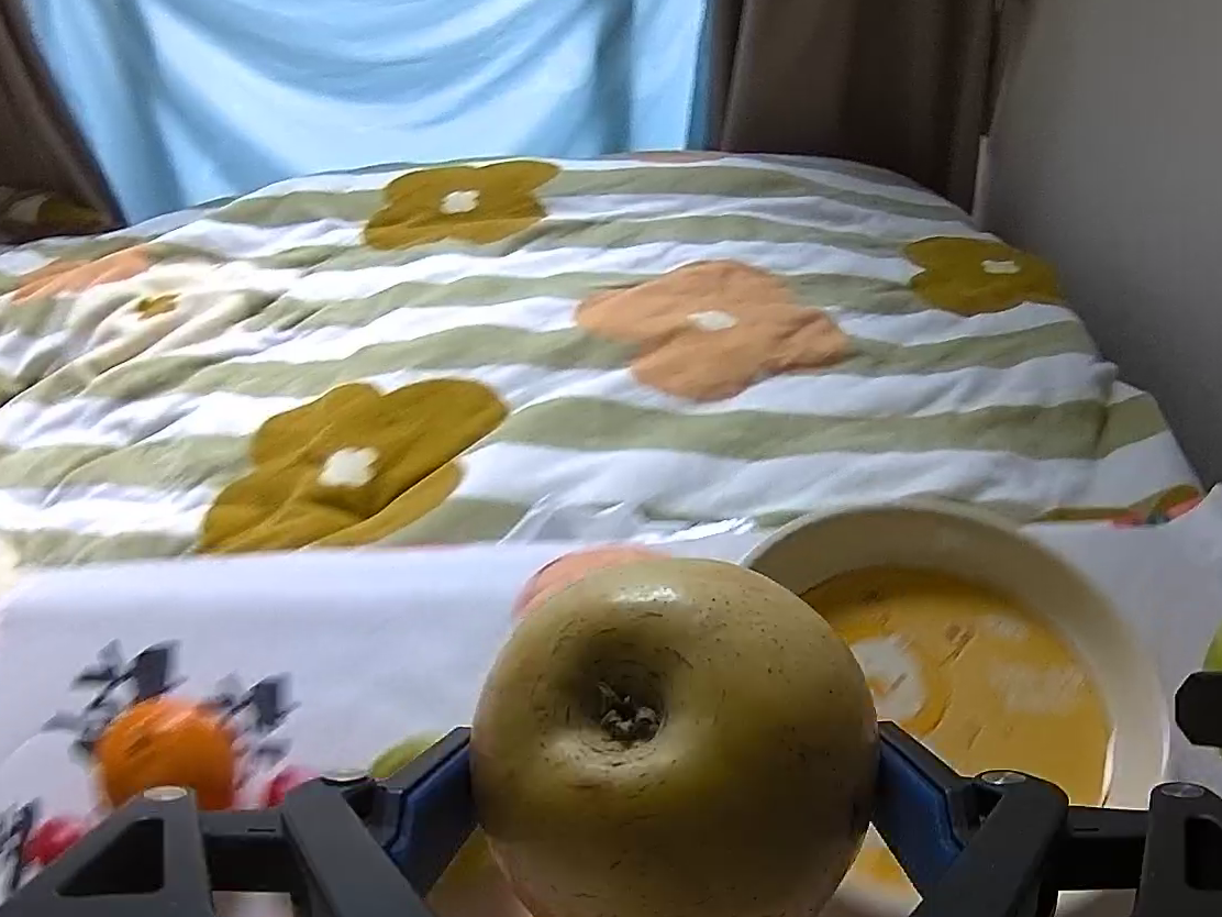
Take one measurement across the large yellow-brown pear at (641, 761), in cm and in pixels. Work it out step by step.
Physical size: about 6.3 cm
Endpoints: (470, 742), (874, 787)
Size in pixels = sqrt((874 - 470)^2 + (787 - 742)^2) = 406 px
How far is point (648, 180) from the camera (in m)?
1.10
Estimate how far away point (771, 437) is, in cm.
74.9
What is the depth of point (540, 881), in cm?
11.6
